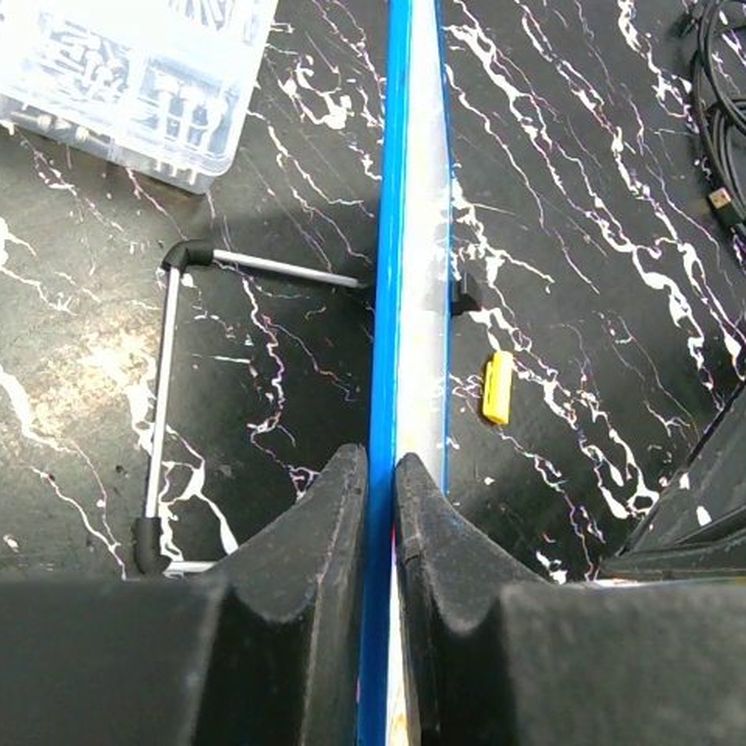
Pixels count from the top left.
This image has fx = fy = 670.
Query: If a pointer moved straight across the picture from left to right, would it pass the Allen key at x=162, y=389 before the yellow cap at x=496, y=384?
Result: Yes.
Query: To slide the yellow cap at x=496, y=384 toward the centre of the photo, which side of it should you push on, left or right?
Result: Right.
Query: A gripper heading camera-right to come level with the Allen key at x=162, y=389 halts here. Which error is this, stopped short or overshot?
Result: Overshot.
